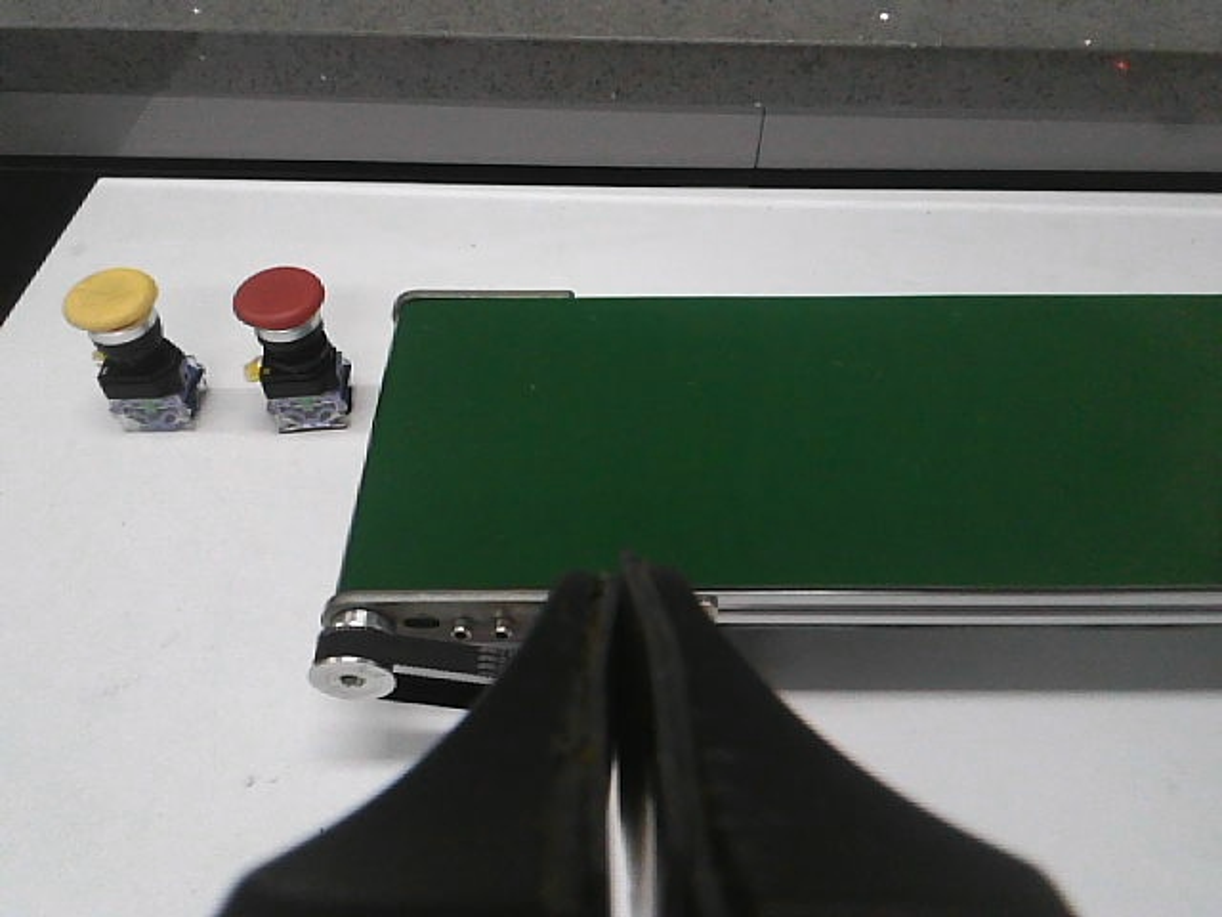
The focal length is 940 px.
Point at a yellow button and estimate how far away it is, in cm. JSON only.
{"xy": [117, 297], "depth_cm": 40.6}
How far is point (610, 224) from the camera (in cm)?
56.6
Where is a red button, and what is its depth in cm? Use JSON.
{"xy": [281, 297], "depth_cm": 40.8}
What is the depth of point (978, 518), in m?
0.338
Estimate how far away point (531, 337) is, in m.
0.400
